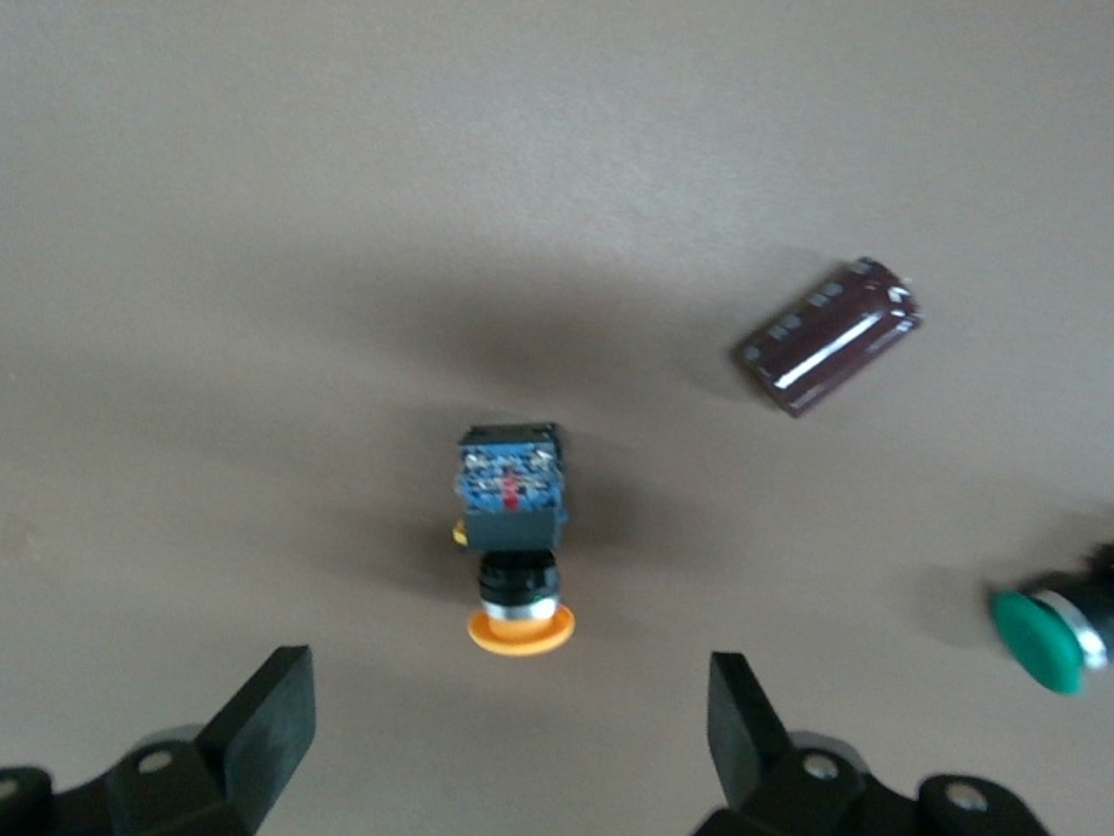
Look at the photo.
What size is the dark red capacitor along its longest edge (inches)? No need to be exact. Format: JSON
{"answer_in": 2}
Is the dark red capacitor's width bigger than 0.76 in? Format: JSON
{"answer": true}
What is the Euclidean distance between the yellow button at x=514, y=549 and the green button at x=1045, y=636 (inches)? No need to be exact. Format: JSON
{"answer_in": 8}
